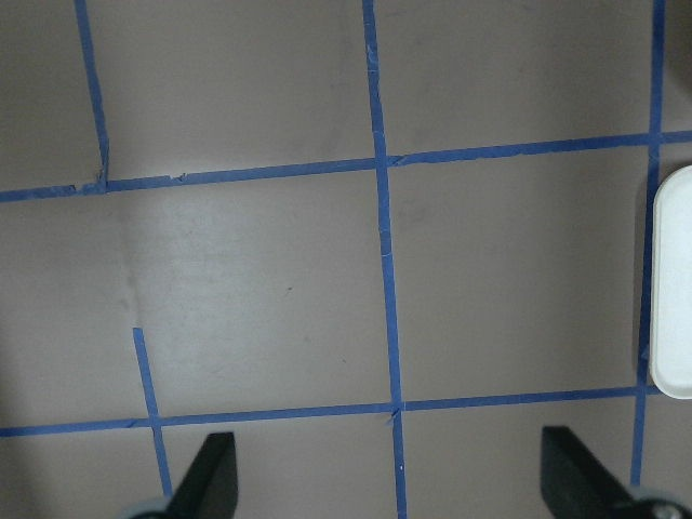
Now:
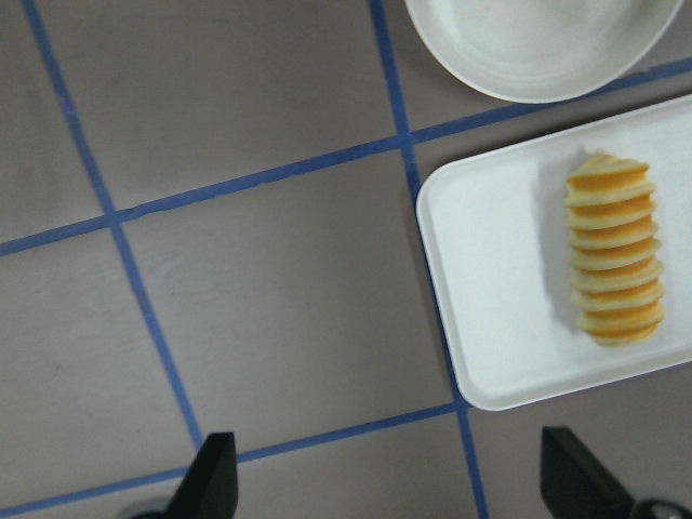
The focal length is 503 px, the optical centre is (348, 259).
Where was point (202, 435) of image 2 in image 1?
[400, 376]
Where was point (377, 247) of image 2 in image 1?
[606, 228]
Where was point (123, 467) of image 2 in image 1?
[318, 396]
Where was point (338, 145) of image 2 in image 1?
[597, 131]
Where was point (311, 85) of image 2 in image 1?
[587, 76]
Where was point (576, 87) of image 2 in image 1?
out of view
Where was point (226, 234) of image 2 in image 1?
[477, 193]
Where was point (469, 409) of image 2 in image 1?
[650, 395]
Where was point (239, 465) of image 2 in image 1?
[424, 413]
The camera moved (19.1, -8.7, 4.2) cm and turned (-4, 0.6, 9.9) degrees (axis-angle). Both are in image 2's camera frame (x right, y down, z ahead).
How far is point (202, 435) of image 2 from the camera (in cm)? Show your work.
In image 1: (400, 376)
Lens distortion: small
With the camera's turn undone = (400, 376) rotated by (4, -0.6, -9.9) degrees = (410, 330)
Parallax in x = 410 - 202 = 208 px
Pixels from centre = 410 - 348 = 62 px
Depth = (focal length · move right - pixels from centre · move ahead) / parallax = (503 · 19.1 - 62 · 4.2) / 208 = (9607.3 - 260.4) / 208 = 9346.9 / 208 = 44.9 cm
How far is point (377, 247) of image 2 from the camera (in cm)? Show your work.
In image 1: (606, 228)
Lens distortion: small
With the camera's turn undone = (606, 228) rotated by (4, -0.6, -9.9) degrees = (590, 149)
Parallax in x = 590 - 377 = 213 px
Pixels from centre = 590 - 348 = 242 px
Depth = (focal length · move right - pixels from centre · move ahead) / parallax = (503 · 19.1 - 242 · 4.2) / 213 = (9607.3 - 1016.4) / 213 = 8590.9 / 213 = 40.3 cm
